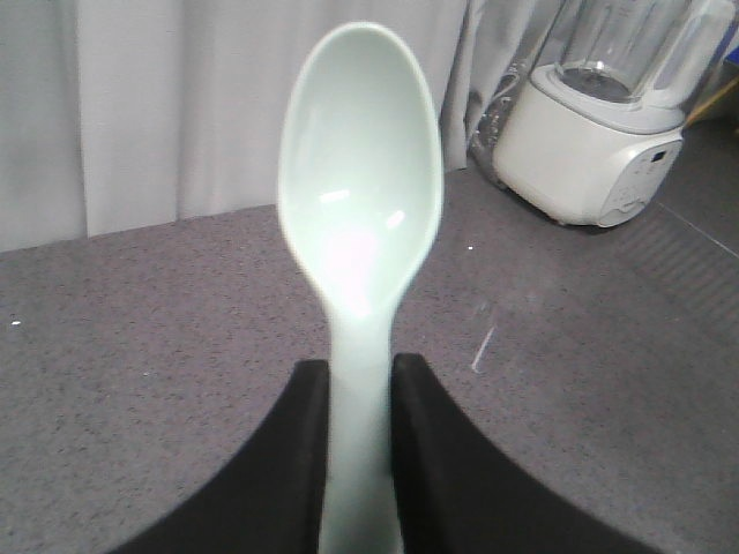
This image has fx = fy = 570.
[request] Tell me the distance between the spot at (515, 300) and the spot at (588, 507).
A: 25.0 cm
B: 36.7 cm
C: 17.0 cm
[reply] A
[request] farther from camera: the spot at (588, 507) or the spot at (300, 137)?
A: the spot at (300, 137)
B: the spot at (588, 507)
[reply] B
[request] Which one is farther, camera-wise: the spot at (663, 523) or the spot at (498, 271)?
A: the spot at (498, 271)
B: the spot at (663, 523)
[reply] A
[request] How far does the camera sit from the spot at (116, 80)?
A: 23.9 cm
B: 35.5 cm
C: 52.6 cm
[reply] C
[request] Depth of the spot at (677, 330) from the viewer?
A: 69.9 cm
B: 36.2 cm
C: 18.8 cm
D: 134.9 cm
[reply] A
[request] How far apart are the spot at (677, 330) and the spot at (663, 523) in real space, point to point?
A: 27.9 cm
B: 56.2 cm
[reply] A
